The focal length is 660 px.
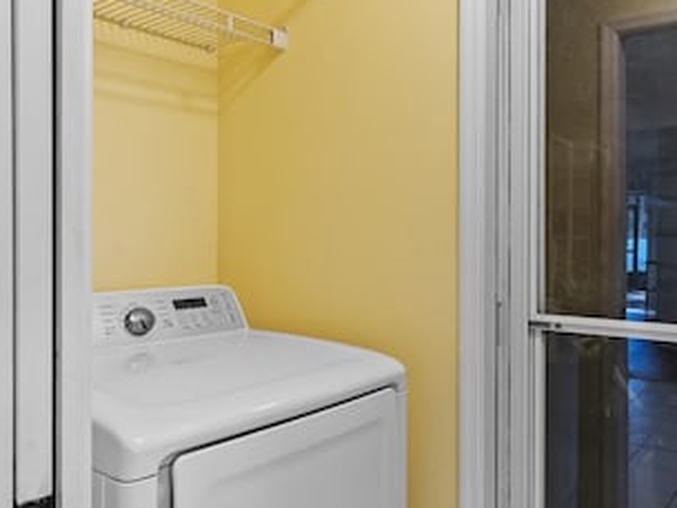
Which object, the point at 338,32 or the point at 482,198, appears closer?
the point at 482,198

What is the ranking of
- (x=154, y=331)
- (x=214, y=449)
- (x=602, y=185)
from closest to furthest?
(x=214, y=449)
(x=602, y=185)
(x=154, y=331)

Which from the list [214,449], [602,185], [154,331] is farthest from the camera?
[154,331]

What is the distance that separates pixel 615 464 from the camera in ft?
4.98

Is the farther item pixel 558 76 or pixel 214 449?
pixel 558 76

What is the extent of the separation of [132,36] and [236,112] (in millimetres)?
365

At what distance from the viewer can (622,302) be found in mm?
1464

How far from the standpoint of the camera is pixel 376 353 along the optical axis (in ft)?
5.30

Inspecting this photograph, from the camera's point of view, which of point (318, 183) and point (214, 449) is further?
point (318, 183)

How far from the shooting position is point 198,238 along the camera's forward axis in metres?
2.16

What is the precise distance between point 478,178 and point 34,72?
1.04 m

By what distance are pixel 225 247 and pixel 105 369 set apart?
29.4 inches

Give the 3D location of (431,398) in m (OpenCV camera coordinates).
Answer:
(0.24, 0.37, 1.67)

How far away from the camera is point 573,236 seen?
1542 mm

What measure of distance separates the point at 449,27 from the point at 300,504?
3.76 feet

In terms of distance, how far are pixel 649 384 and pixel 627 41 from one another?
79cm

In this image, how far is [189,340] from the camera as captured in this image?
1851 mm

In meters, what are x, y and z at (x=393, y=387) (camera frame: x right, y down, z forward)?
(0.14, 0.31, 1.54)

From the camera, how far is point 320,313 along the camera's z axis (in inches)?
75.5

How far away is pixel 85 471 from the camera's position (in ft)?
2.77

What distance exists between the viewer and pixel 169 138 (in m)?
2.06

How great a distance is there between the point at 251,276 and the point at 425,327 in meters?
0.65

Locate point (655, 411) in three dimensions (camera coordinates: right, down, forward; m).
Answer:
(0.72, 0.36, 1.43)
